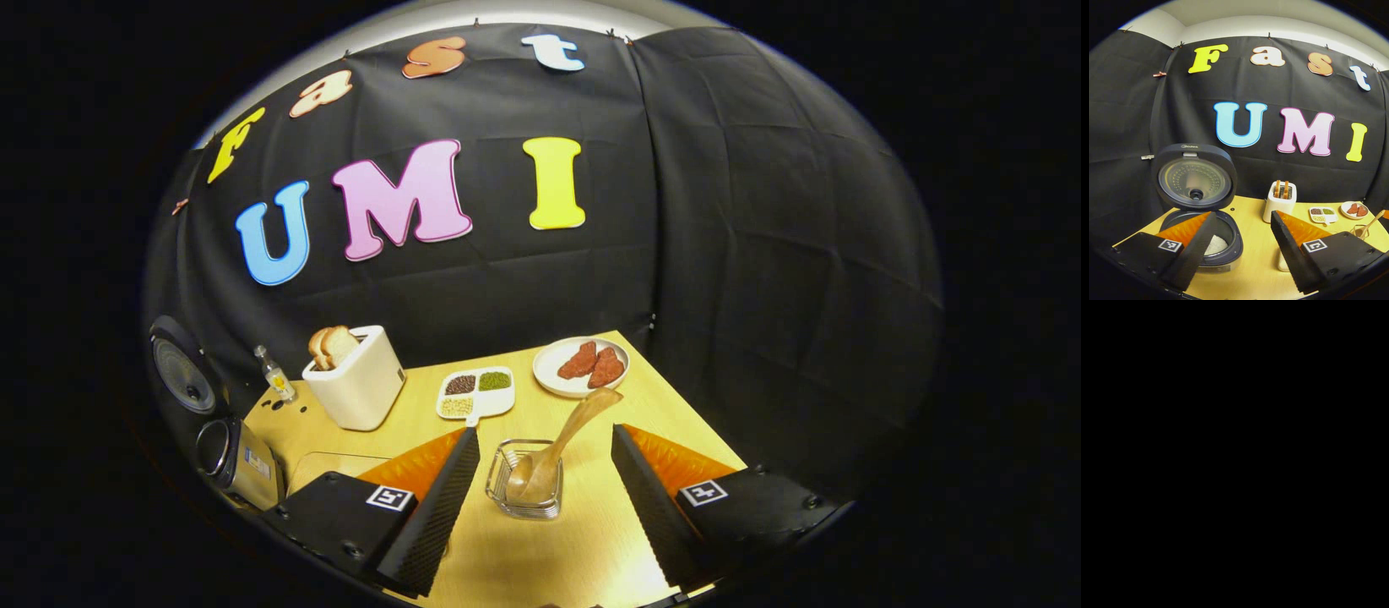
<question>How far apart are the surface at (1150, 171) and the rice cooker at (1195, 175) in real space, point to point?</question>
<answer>76.0 centimetres</answer>
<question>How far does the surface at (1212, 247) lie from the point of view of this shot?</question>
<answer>30.9 centimetres</answer>
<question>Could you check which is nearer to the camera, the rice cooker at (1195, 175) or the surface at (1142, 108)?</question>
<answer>the rice cooker at (1195, 175)</answer>
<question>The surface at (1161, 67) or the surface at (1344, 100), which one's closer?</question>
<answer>the surface at (1344, 100)</answer>
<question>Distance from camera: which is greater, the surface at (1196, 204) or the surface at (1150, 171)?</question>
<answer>the surface at (1150, 171)</answer>
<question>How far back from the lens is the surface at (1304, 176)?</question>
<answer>71.2 centimetres</answer>
